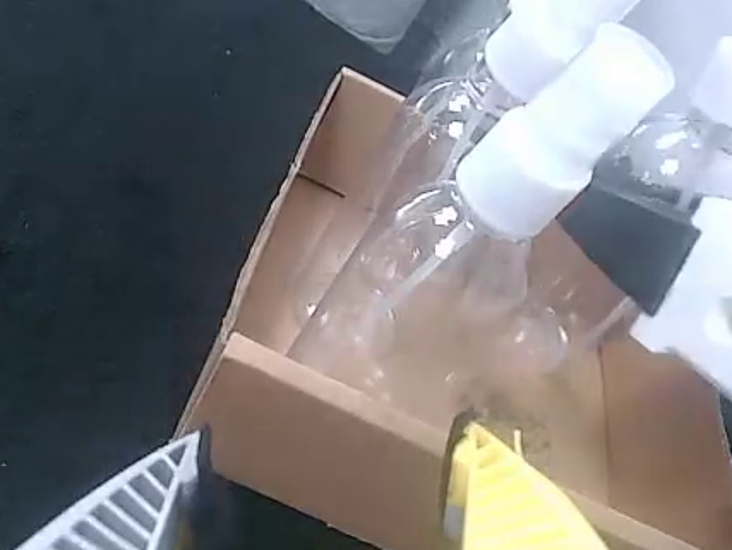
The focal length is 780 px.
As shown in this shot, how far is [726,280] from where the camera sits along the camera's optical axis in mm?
172

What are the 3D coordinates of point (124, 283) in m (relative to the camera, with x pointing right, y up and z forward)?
(-0.079, -0.003, 0.248)

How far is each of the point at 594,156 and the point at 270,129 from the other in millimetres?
203

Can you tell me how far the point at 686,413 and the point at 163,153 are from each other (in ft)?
0.689

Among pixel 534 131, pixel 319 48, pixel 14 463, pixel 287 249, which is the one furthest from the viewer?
pixel 319 48

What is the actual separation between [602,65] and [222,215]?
0.563ft

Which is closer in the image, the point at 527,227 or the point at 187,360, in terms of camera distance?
the point at 527,227

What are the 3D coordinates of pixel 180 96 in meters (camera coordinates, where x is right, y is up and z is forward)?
(-0.078, 0.075, 0.327)

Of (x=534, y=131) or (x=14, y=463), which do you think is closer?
(x=534, y=131)

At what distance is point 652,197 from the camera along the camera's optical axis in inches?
7.43

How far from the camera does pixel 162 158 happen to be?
0.972ft

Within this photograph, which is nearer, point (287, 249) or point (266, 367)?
point (266, 367)

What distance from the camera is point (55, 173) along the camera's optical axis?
0.266 m

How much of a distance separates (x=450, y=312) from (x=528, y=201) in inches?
1.57

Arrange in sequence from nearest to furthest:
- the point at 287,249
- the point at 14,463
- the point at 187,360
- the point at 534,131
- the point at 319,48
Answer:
the point at 534,131 → the point at 14,463 → the point at 187,360 → the point at 287,249 → the point at 319,48

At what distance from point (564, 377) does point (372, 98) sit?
13.1 cm

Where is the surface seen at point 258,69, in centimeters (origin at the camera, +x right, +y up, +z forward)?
(-5.1, 9.6, 36.6)

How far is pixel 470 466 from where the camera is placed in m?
0.124

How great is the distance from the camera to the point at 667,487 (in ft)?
0.861

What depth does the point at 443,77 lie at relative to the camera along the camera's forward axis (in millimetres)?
235

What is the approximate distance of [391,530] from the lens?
21.5 centimetres

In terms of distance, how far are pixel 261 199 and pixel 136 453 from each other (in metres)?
0.127

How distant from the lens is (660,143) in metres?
0.187
